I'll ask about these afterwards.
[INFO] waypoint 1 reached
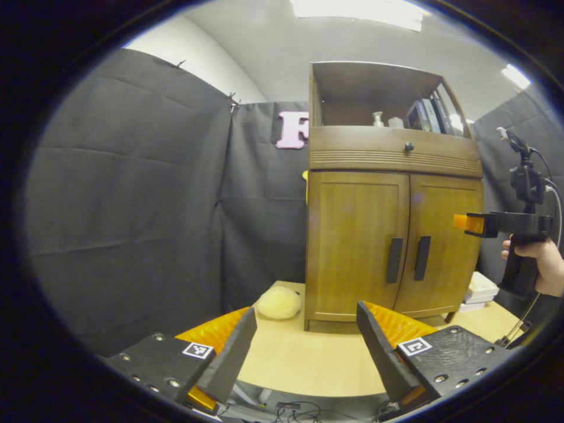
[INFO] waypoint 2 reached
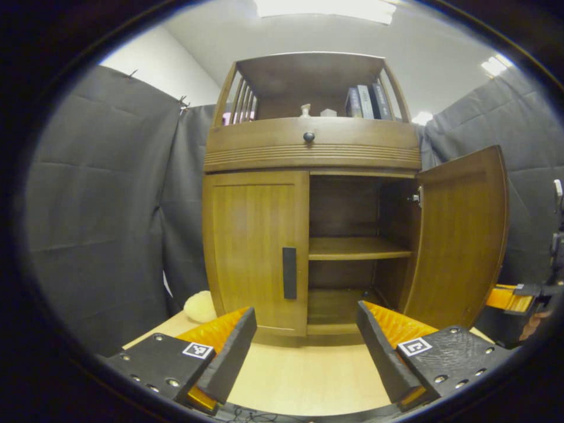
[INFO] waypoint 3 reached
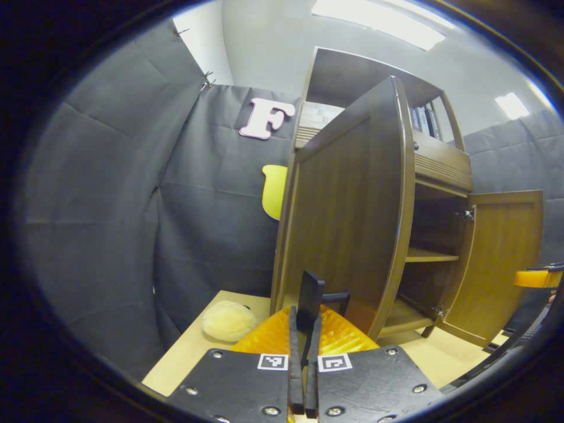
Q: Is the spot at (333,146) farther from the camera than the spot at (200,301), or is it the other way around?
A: spot at (200,301)
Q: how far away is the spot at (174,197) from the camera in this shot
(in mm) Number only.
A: 902
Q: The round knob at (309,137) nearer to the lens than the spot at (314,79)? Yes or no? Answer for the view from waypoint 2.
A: yes
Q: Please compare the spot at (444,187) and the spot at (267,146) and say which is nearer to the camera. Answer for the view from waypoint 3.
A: spot at (444,187)
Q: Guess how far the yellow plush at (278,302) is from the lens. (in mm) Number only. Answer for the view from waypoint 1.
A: 697
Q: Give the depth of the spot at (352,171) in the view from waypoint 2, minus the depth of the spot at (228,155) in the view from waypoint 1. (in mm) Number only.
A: -1025
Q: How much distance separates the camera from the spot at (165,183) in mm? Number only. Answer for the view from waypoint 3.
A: 890
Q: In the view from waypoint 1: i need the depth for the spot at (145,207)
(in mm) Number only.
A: 841
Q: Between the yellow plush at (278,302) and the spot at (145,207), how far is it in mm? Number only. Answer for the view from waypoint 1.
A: 881
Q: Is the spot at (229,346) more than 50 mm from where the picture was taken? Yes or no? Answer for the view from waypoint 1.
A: yes
